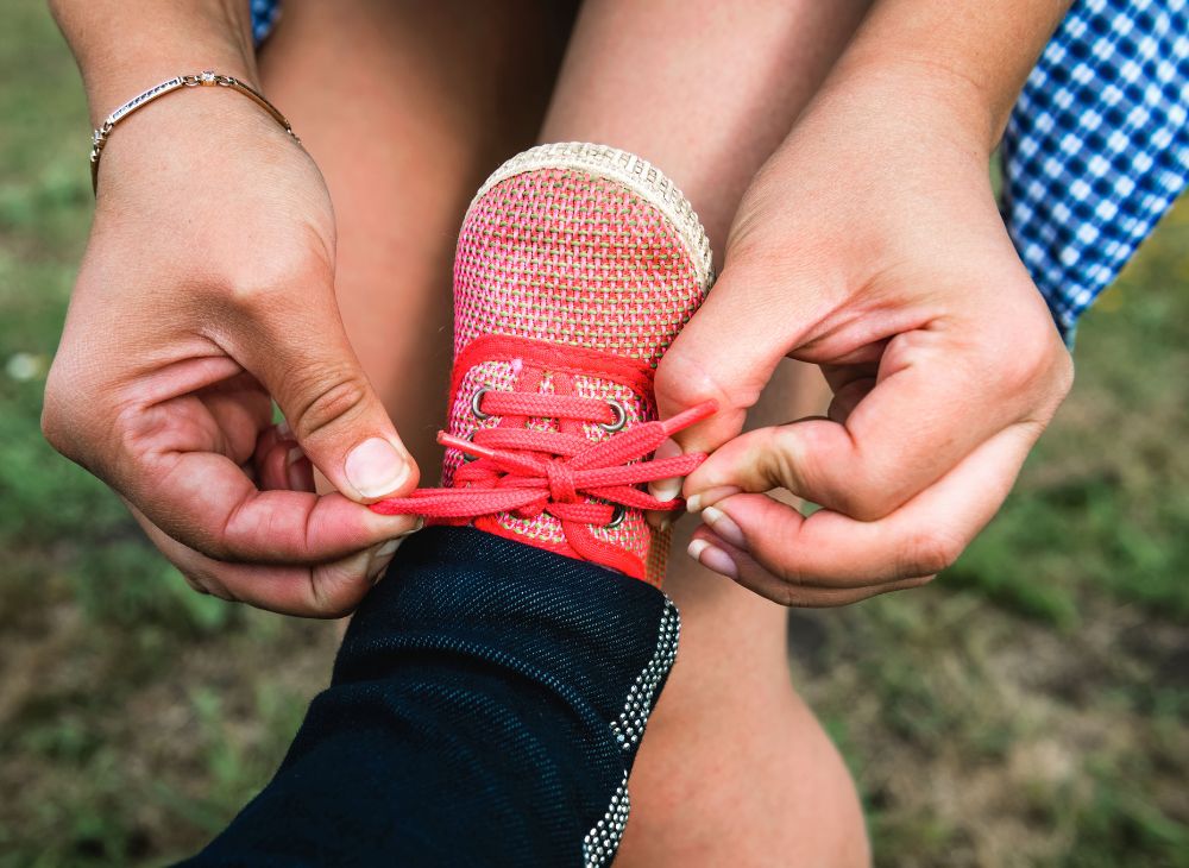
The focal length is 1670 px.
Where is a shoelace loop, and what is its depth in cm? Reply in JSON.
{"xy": [554, 464], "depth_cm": 43.6}
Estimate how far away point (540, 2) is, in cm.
57.0
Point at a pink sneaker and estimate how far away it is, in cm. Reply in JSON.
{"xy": [568, 357], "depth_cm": 44.6}
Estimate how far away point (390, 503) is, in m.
0.429
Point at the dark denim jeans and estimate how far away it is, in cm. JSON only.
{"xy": [470, 717], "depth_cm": 38.5}
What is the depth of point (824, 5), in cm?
47.7
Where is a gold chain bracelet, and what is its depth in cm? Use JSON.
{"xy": [171, 88], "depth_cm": 45.4}
